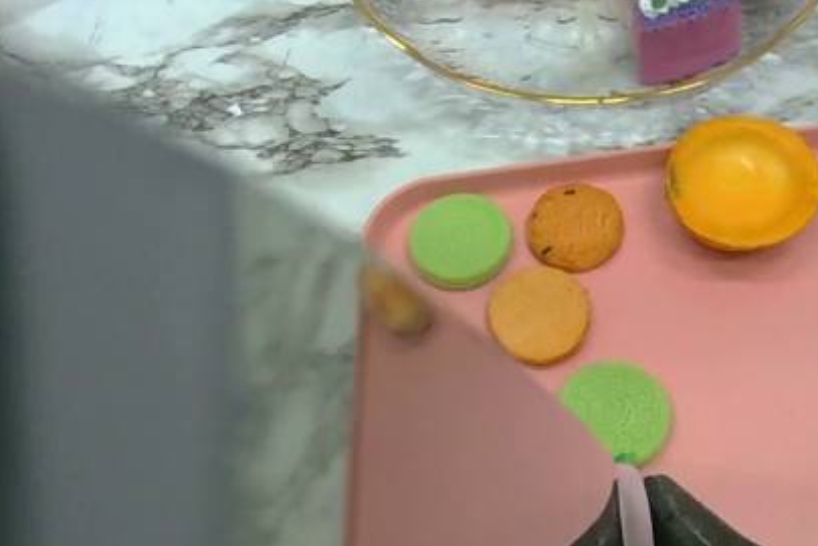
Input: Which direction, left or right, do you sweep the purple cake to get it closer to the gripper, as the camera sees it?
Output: left
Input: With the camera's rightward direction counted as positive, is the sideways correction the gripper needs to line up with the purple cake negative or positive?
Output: positive
